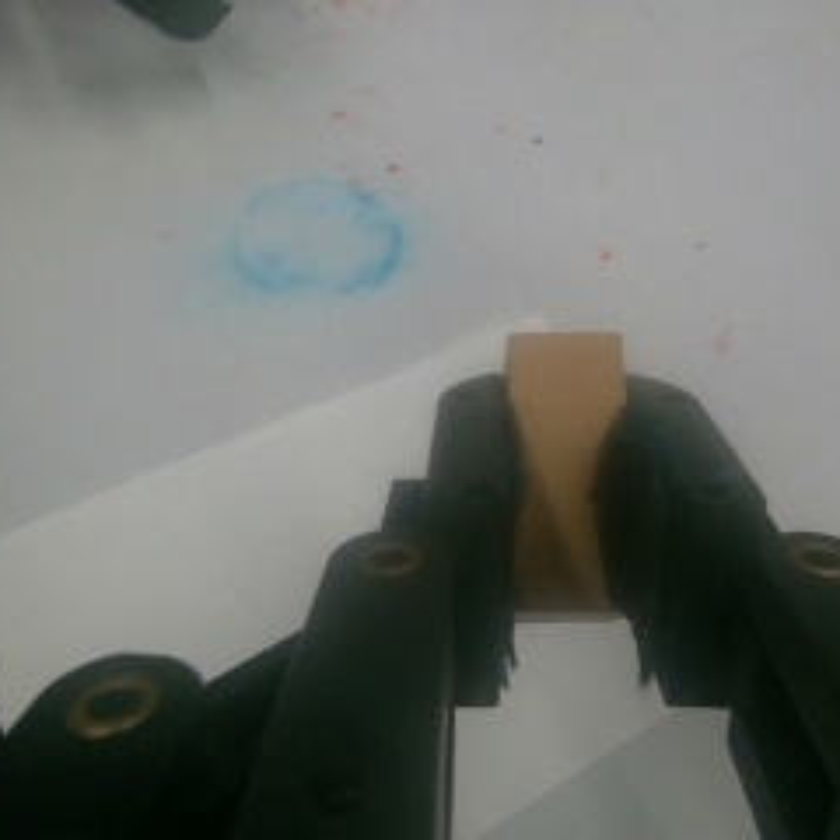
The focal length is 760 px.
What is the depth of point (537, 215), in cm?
23.5
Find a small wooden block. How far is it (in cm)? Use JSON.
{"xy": [565, 365], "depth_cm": 9.7}
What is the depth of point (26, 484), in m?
0.176
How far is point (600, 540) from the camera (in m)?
0.094
